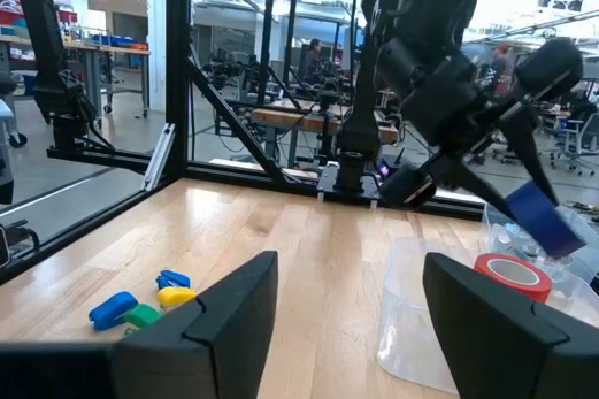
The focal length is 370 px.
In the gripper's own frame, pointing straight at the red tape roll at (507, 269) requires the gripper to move down.
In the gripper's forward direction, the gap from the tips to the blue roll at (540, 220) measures 16.0 cm.
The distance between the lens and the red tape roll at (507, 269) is 33.6 cm.
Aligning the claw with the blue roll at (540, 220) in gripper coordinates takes 15.1 cm right and 5.0 cm down.
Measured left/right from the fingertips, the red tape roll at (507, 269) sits 15.6 cm right.
